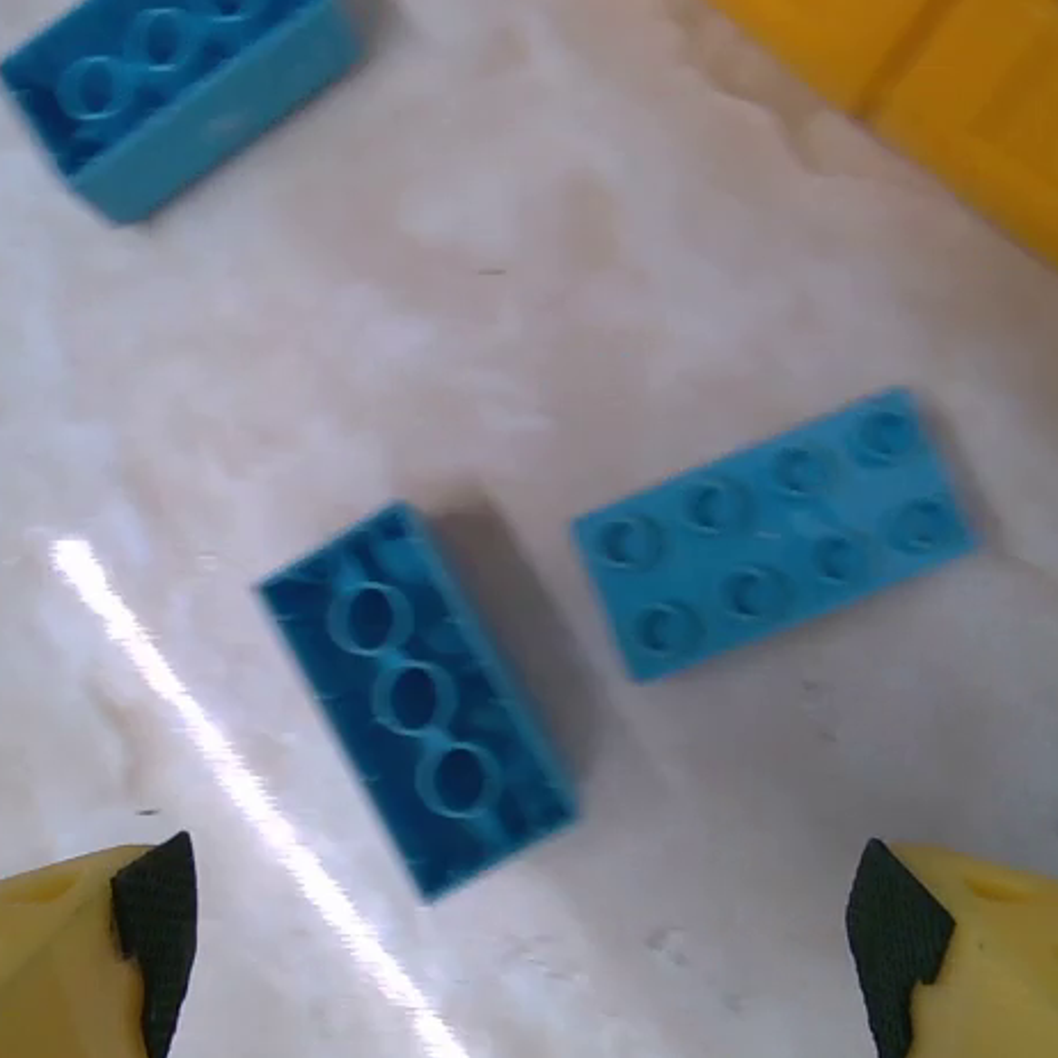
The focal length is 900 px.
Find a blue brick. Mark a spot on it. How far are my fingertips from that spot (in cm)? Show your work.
Where the fingertips would meet: at (521, 890), depth ≈ 9.3 cm
Blue brick: at (786, 530), depth ≈ 15.5 cm
Forward = object depth − fingertip depth = 15.5 − 9.3 = 6.2 cm
Right of the fingertips ≈ 4.6 cm
Down from the fingertips ≈ -3.9 cm
Straight-line distance = √(forward² + right² + down²) = √(6.2² + 4.6² + (-3.9)²) = 8.6 cm
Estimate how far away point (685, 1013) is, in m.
0.169
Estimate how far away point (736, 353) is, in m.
0.178
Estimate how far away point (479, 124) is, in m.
0.188
